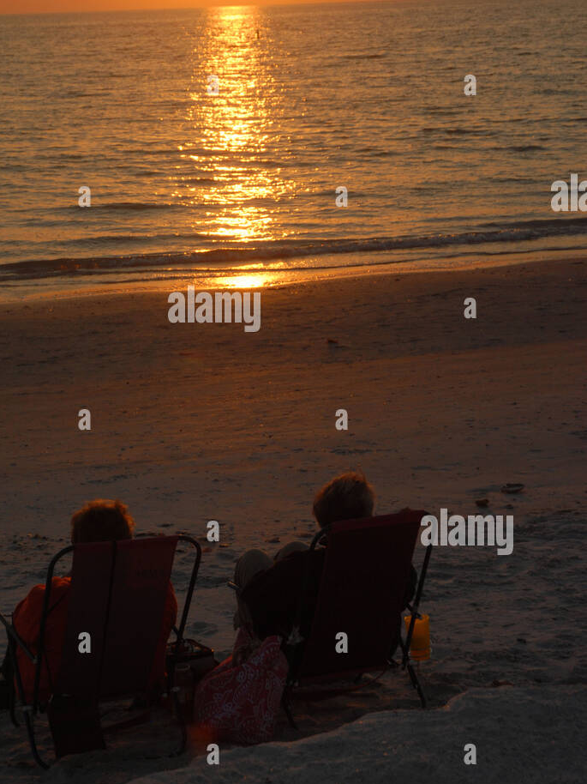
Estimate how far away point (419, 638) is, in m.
4.730
